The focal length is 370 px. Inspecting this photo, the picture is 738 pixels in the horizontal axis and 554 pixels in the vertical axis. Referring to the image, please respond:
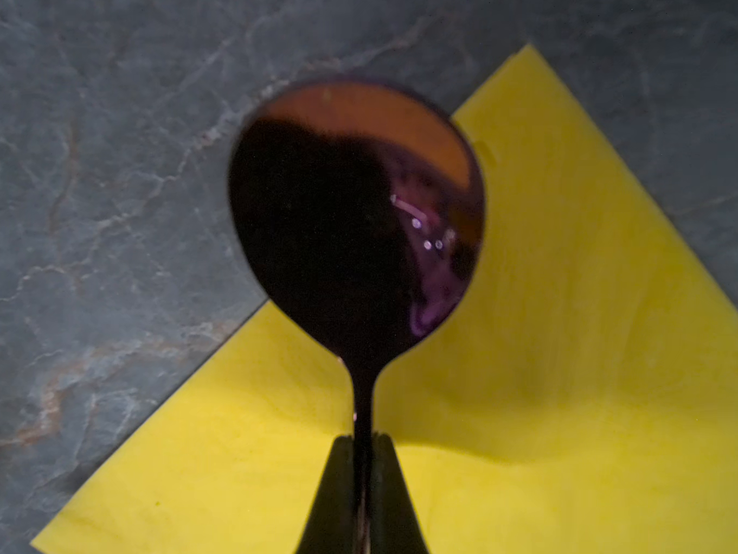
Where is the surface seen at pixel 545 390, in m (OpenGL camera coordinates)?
(0.043, -0.026, -0.093)

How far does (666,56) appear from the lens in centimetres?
6.6

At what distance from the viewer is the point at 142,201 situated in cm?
9.0

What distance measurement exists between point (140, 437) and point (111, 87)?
0.324ft

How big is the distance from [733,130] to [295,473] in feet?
0.43

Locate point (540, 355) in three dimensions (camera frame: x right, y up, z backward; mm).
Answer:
(41, -17, -90)

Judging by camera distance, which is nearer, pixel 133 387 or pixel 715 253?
pixel 715 253

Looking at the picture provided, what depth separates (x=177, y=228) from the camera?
0.301 ft

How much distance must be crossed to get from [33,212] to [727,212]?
0.17m

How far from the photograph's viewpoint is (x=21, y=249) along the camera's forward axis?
0.10 metres

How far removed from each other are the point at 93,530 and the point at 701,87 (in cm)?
20.3

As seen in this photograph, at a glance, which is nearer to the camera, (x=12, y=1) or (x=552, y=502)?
(x=12, y=1)

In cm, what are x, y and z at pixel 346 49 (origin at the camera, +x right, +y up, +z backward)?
(-0.5, 4.4, -7.2)

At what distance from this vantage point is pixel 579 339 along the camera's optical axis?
87 mm

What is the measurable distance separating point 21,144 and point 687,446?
0.18m

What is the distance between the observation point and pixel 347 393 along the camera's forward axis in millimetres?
102

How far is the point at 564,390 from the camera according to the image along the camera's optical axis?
92 millimetres

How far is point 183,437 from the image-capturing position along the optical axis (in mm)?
117

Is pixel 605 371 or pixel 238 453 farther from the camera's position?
pixel 238 453

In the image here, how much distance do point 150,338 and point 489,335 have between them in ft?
0.31

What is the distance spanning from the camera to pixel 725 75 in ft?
0.22
